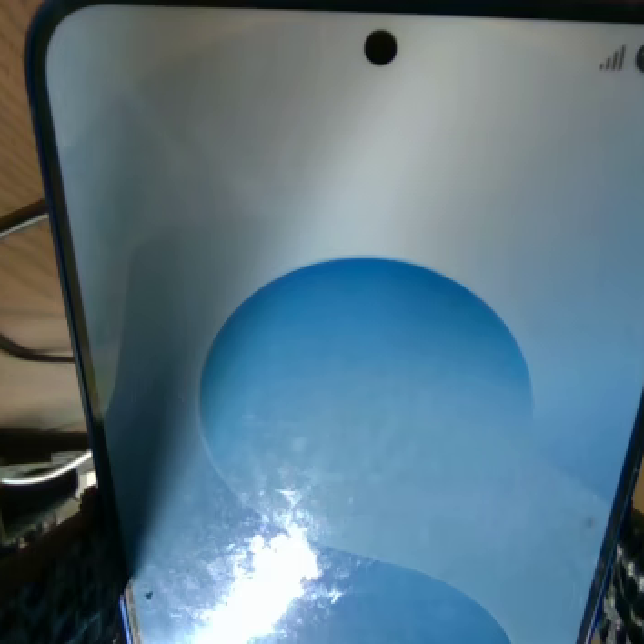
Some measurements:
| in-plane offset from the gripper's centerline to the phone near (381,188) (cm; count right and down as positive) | (+0, -6) |
